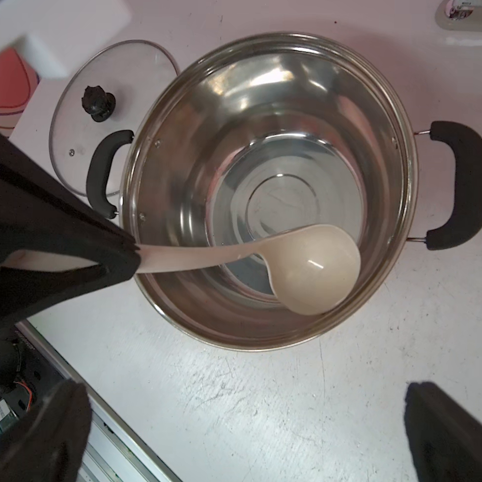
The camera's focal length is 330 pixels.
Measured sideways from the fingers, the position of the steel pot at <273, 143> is 2.3 centimetres right.
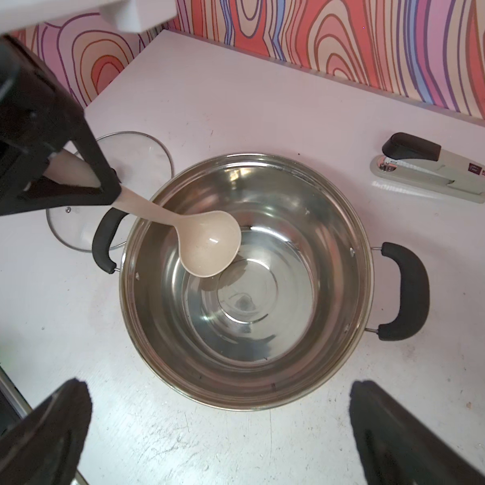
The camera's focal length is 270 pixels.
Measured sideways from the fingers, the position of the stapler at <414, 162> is 26.6 centimetres right.
